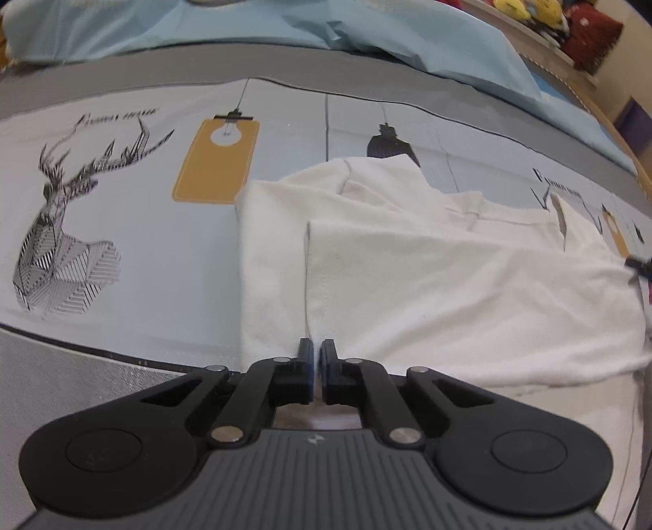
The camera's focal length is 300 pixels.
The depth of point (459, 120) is 14.1 inches.
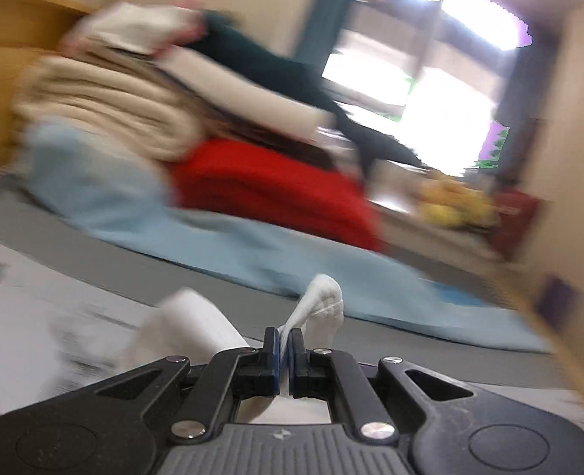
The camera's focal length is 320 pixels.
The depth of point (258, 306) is 26.0 inches.
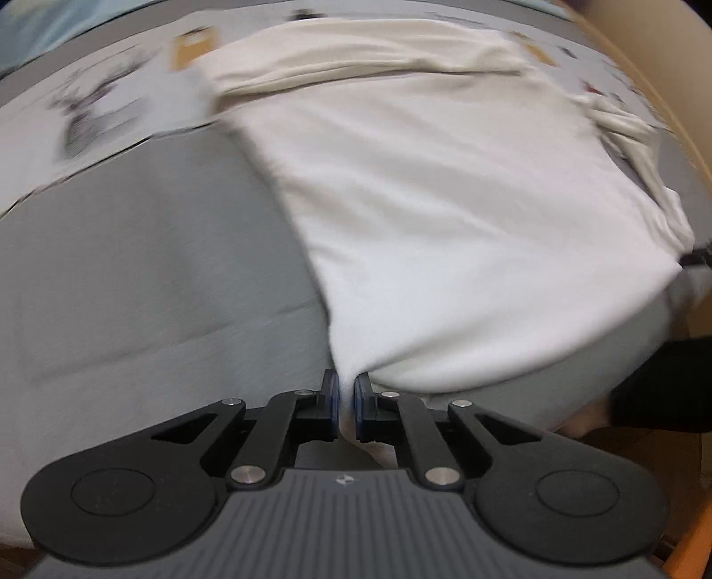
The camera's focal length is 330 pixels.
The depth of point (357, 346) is 6.9 inches.
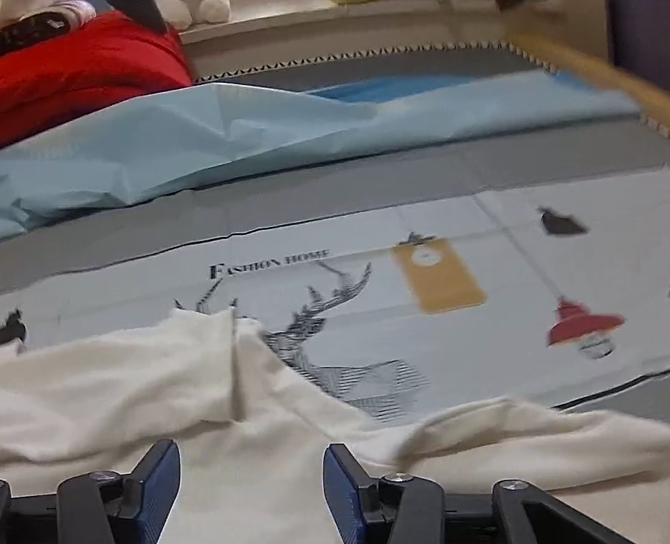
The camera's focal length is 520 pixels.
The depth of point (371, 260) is 20.6 inches.
